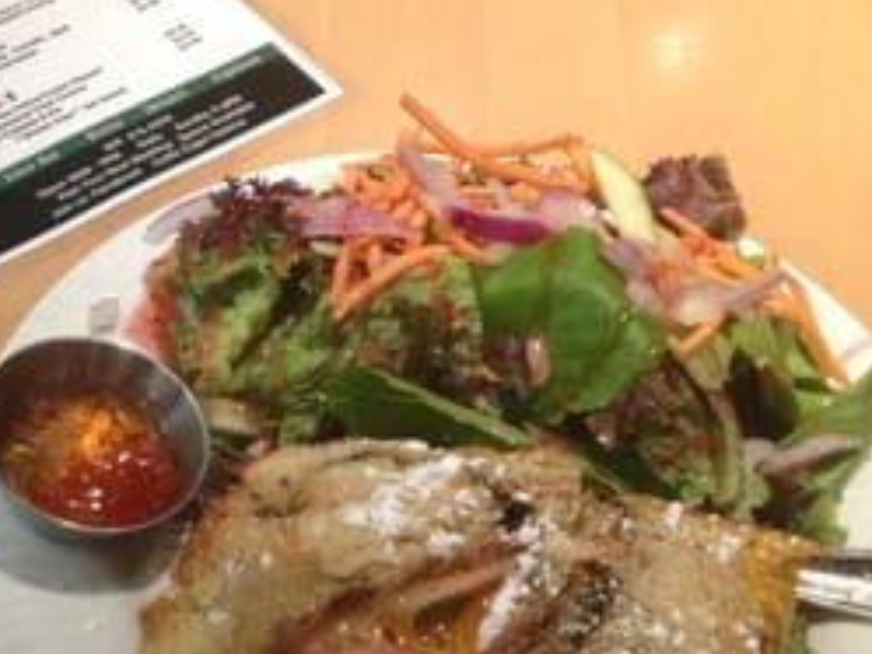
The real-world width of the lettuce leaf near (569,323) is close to 5.0 cm.
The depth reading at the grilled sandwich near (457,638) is 64.4 cm.
